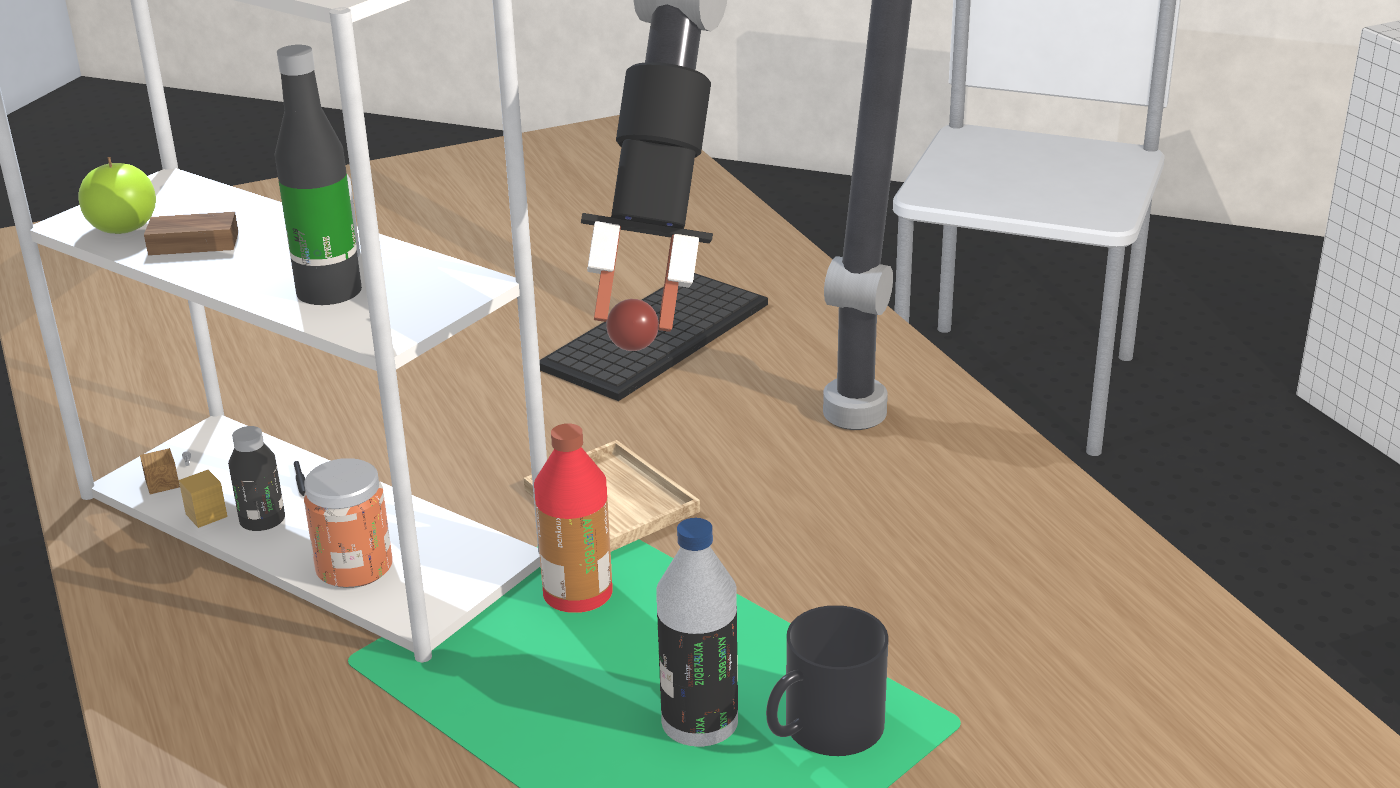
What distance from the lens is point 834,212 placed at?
420.8 cm

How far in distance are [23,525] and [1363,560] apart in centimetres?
235.1

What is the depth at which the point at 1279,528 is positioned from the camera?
3.043m

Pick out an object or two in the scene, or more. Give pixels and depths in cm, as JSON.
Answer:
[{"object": "block", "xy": [203, 498], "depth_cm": 181.6}, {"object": "bottle", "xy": [697, 641], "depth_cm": 148.1}]

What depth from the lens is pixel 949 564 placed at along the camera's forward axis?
176.8 centimetres

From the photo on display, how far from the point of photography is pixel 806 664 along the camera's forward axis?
1.488m

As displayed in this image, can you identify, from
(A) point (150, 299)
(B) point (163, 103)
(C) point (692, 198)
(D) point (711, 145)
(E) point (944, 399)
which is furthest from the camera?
(D) point (711, 145)

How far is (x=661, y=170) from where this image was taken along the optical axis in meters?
1.407

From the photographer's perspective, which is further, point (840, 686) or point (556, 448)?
point (556, 448)

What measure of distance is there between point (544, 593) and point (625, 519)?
15.4cm

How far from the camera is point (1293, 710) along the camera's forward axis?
156.8 centimetres

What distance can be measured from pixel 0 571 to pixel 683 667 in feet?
6.327

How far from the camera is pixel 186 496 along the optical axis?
1823 millimetres

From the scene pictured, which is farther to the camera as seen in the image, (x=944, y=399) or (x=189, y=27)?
(x=189, y=27)

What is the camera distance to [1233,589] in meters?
2.896

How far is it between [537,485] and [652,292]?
681 millimetres

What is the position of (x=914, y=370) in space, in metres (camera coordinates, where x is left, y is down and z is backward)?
(-0.260, -0.028, -2.108)

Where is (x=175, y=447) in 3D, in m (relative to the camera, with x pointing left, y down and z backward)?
(0.592, 0.060, -1.965)
